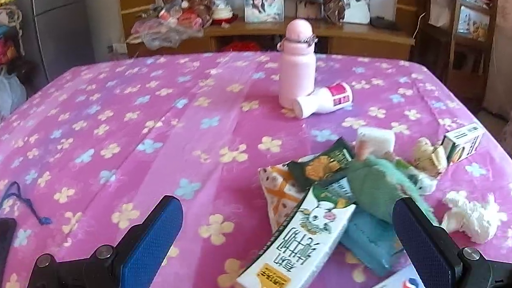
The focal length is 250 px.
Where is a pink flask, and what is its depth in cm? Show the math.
Position in the image: (297, 64)
Edges: (295, 98), (298, 18)
Size in pixels = sqrt((298 - 295)^2 + (98 - 18)^2) = 80 px
True size: about 14.7 cm
Depth = focal length * true size / size in pixels = 250 * 14.7 / 80 = 45.9 cm
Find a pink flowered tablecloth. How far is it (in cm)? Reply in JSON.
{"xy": [136, 150], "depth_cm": 37.1}
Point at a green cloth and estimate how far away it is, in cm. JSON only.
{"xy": [377, 187], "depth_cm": 22.5}
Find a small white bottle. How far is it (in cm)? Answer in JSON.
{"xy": [323, 103], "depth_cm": 45.4}
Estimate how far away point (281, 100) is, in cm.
49.5
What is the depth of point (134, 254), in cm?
6.4
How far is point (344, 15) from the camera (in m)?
1.511
